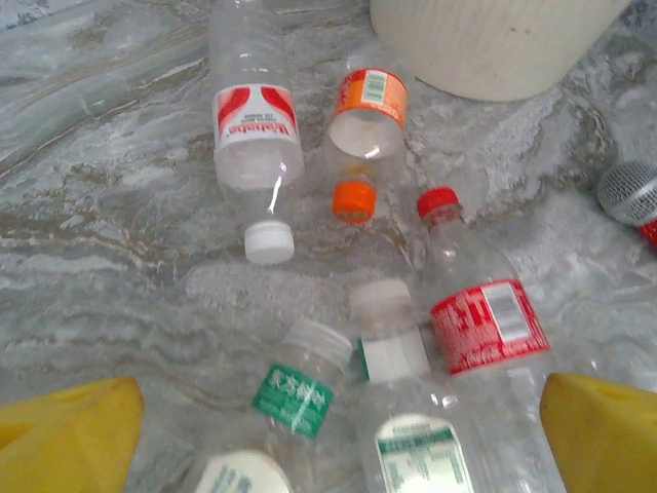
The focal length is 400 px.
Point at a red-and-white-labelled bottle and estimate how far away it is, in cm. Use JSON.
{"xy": [257, 123], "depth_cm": 27.0}
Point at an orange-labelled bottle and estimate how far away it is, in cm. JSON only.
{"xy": [368, 109], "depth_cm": 28.8}
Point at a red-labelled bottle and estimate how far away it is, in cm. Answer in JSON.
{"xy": [482, 324], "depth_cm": 23.3}
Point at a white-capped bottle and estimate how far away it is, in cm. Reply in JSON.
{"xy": [394, 355], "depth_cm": 23.9}
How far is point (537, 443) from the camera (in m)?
0.261
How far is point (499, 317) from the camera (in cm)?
23.3
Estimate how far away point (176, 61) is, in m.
0.369
